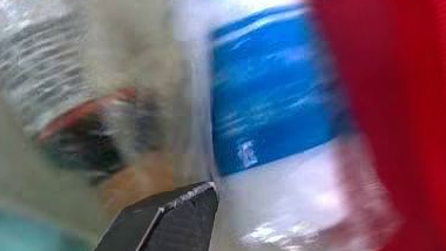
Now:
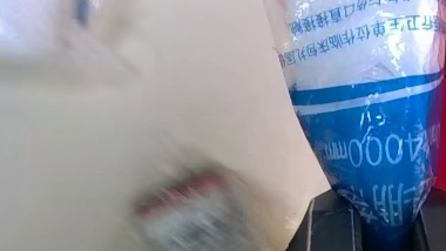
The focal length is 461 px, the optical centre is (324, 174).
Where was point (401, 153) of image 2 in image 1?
moved
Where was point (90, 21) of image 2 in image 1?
out of view
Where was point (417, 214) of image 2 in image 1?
moved
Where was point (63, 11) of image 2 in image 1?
out of view
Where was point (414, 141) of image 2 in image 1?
moved
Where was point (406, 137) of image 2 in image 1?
moved
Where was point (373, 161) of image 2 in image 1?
moved
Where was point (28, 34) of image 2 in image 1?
out of view
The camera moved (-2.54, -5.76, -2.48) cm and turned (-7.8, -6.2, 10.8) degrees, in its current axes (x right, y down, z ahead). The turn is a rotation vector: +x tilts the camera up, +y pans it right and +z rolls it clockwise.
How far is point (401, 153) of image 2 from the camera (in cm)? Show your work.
Same point in image 1: it moved, so can't triangulate
Depth ~ 6.9 cm
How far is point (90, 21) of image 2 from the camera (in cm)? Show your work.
Same point in image 1: out of view, so can't triangulate
Depth ~ 13.4 cm
